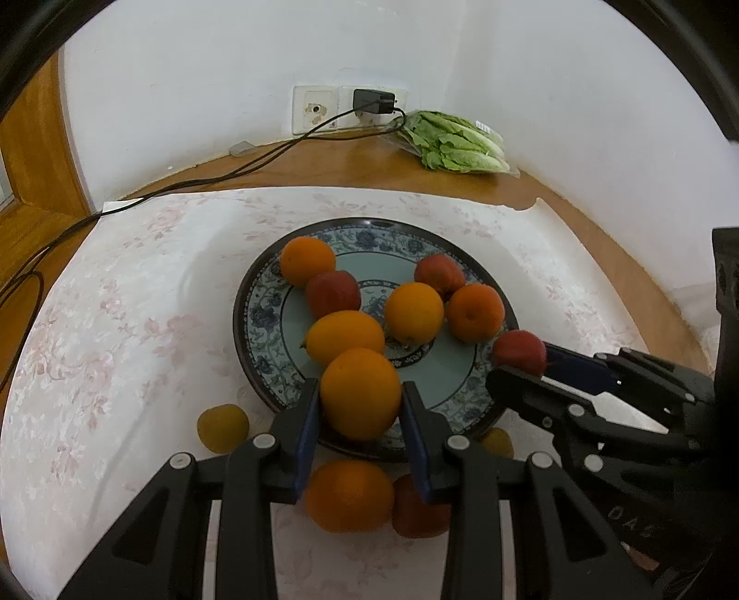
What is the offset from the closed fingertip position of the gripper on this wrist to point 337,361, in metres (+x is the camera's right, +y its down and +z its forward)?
(-0.008, -0.016, -0.018)

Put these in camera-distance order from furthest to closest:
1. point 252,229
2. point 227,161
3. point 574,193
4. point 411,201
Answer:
point 574,193 > point 227,161 > point 411,201 > point 252,229

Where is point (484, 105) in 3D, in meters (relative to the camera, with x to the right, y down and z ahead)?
(0.293, -0.488, 0.476)

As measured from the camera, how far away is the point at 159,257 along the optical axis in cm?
18.9

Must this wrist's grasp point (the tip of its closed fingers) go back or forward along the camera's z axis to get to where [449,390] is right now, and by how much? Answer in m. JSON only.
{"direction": "forward", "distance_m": 0.019}

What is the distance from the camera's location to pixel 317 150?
36.7cm

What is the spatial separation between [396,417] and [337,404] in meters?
0.024

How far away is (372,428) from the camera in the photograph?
104 mm

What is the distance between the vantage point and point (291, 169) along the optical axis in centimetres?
31.6

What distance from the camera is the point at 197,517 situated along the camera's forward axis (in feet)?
0.175

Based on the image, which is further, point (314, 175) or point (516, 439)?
point (314, 175)

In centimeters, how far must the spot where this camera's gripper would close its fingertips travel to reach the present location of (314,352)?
2.7

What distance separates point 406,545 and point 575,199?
666 millimetres

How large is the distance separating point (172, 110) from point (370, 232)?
322 millimetres

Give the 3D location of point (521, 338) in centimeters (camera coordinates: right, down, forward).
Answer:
(8.1, 1.1, 12.3)

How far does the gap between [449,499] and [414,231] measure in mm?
194

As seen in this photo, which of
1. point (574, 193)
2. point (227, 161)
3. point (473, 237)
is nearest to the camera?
point (473, 237)

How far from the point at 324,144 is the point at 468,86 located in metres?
0.426

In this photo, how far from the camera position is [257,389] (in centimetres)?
11.9

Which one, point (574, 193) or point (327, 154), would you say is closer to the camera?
point (327, 154)

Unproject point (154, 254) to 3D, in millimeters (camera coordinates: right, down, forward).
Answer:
(-172, -52, 191)

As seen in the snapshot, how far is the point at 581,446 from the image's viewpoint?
67mm

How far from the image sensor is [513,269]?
23.6 centimetres

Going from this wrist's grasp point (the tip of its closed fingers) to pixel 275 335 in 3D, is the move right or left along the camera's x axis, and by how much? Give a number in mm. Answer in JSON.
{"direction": "left", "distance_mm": 46}

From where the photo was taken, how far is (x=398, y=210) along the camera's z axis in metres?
0.276

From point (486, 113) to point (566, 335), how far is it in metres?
0.581

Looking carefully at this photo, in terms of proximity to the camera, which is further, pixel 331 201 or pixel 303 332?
pixel 331 201
